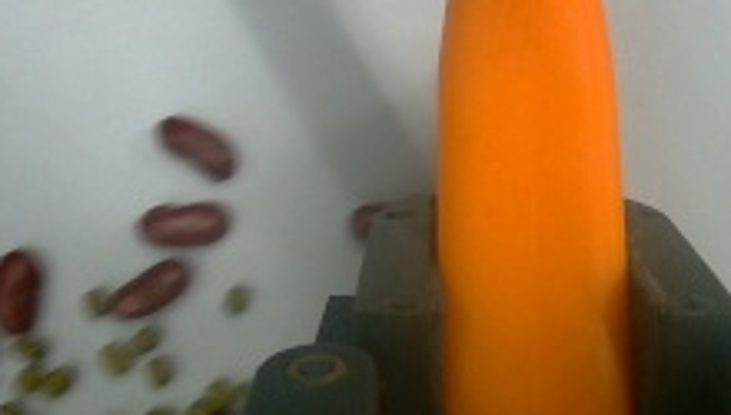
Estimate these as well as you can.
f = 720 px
1. depth check: point (719, 170) vs the orange plastic brush handle located at (529, 280), which is farther
Point (719, 170)
2. Measure the straight-line distance from the orange plastic brush handle located at (529, 280) to point (121, 263). In cm, please. No need to be exact.
9 cm
3. In the actual world, point (539, 170) is how far from point (719, 170), in cm? No need to be exact.
10 cm
4. Depth-wise, point (553, 386) or point (21, 121): which comes first?
Point (553, 386)
5. Estimate, in the real 3D scene, the distance from point (553, 386) to point (367, 353). In cm, please. No need to be exact.
2 cm
6. Depth to point (367, 353), please. In cm, please. No need to be exact.
7 cm
7. Distance of point (310, 204) from the lens, in cm? No need to be exact.
14 cm
